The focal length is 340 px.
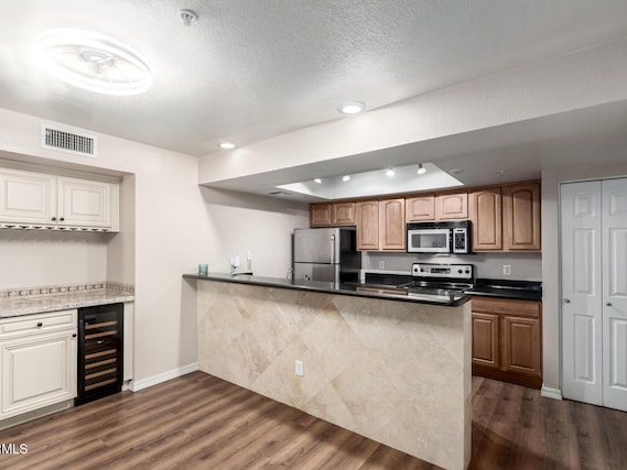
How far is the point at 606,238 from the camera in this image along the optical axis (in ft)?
10.2

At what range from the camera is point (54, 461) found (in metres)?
2.19

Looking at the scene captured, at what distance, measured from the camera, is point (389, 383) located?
2.44 m

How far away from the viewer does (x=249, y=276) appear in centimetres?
363

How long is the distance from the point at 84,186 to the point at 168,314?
1523 mm

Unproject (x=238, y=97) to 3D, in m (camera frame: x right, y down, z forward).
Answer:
(-0.52, -0.95, 2.34)

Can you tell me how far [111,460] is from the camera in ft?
7.27

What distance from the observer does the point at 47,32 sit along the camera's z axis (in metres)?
1.60

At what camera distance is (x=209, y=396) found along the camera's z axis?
126 inches

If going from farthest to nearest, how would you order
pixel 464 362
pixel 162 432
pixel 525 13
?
pixel 162 432 → pixel 464 362 → pixel 525 13

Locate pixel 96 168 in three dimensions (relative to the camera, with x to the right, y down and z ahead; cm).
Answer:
(-204, -62, 315)

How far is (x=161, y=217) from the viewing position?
3.56 m

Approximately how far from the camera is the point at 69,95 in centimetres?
227

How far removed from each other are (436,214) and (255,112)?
112 inches

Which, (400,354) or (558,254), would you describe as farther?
(558,254)

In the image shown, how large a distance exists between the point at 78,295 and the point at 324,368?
8.22 ft

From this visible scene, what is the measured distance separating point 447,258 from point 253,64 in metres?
3.70

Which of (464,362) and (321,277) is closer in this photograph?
(464,362)

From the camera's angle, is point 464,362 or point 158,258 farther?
point 158,258

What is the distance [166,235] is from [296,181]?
4.95ft

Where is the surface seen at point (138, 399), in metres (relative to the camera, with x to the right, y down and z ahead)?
(-1.63, 1.52, 3.13)

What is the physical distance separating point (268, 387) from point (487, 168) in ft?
9.55

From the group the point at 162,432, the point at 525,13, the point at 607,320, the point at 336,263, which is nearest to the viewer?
the point at 525,13
